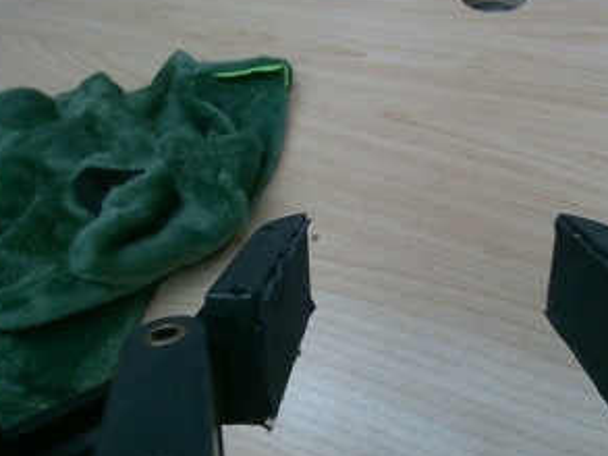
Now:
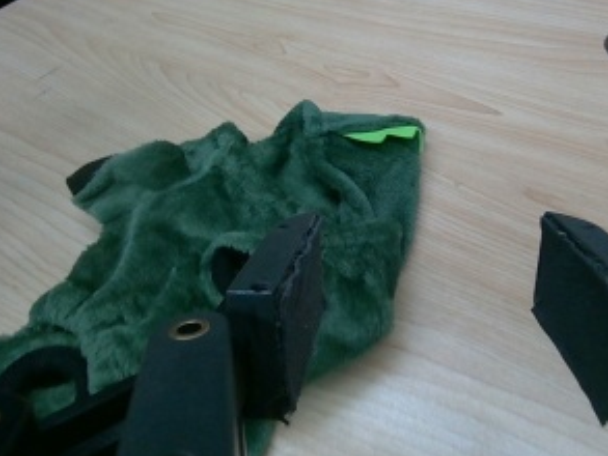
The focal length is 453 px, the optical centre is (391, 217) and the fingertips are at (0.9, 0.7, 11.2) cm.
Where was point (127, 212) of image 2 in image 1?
out of view
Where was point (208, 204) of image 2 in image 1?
[77, 140]
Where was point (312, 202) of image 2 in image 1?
[183, 135]
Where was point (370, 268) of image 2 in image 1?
[225, 168]
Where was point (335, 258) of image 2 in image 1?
[196, 168]
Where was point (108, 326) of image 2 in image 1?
out of view
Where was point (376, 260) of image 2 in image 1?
[231, 162]
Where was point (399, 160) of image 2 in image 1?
[263, 91]
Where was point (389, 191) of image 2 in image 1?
[253, 116]
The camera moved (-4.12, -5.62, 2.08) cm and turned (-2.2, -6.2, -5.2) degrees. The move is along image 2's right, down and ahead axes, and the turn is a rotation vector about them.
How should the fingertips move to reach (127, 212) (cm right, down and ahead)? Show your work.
In image 1: out of view, so can't triangulate
Depth by eye ≈ 22.4 cm
Right of the camera ≈ -13.2 cm
Down from the camera ≈ -0.2 cm
From the fingertips = (right, down, depth) − fingertips = (-13.2, -0.2, 22.4) − (0.9, 0.7, 11.2) = (-14.1, -0.9, 11.2) cm
Between the fingers? no
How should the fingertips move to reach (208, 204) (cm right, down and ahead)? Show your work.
In image 1: (77, 140)
Lens distortion: small
With the camera's turn undone = (77, 140) rotated by (2.2, 6.2, 5.2) degrees = (151, 103)
Shift in y = 103 − 204 = -101 px
Pixels from centre = 103 − 217 = -114 px
Depth = (focal length × move down − pixels from centre × move ahead) ÷ shift = (453 × (-5.62) − (-114) × 2.08) ÷ (-101) = (-2545.86 − (-237.12)) ÷ (-101) = -2308.74 ÷ (-101) = 22.9 cm
Right of the camera = (x − centre x) × depth ÷ focal length = (208 − 391) × 22.9 ÷ 453 = -9.3 cm
Down from the camera = (y − centre y) × depth ÷ focal length = (204 − 217) × 22.9 ÷ 453 = -0.7 cm
From the fingertips = (right, down, depth) − fingertips = (-9.3, -0.7, 22.9) − (0.9, 0.7, 11.2) = (-10.2, -1.4, 11.7) cm
Between the fingers? no
